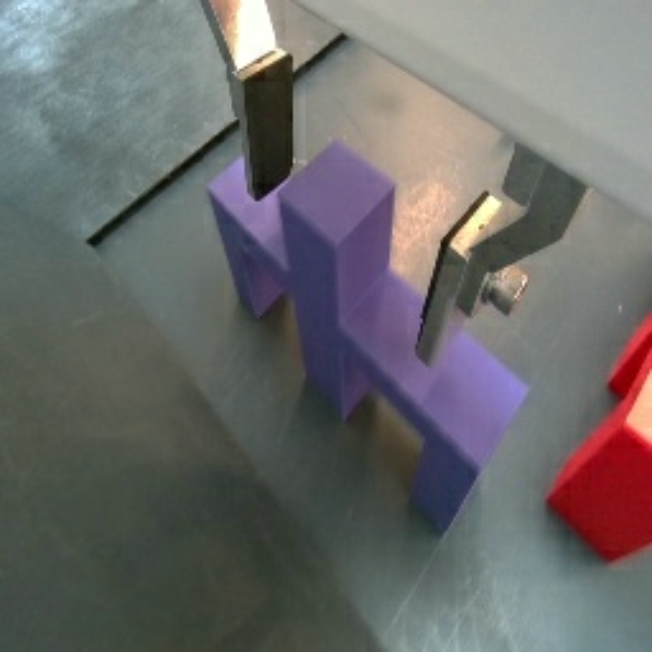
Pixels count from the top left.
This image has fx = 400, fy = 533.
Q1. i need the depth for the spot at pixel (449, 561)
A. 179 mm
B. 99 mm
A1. A

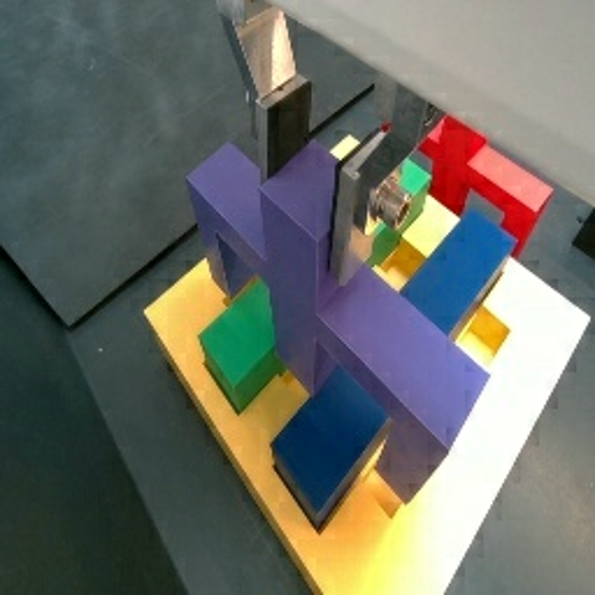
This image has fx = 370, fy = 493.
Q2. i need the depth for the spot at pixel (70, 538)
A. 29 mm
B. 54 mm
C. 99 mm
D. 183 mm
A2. D

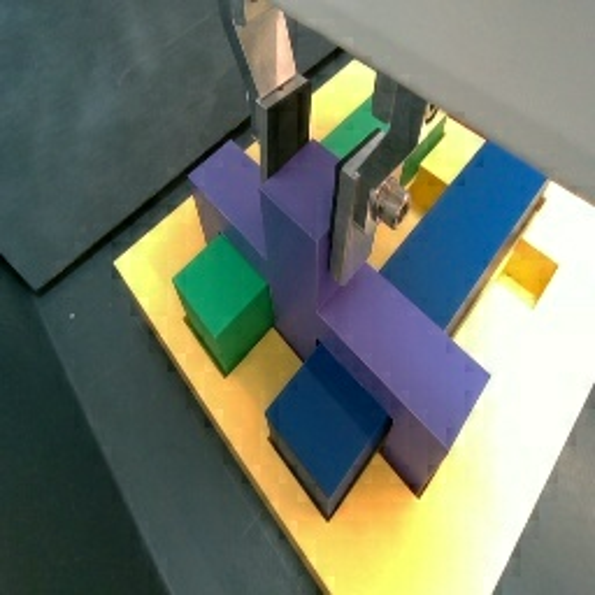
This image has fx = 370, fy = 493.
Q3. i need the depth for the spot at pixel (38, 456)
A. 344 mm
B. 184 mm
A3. B

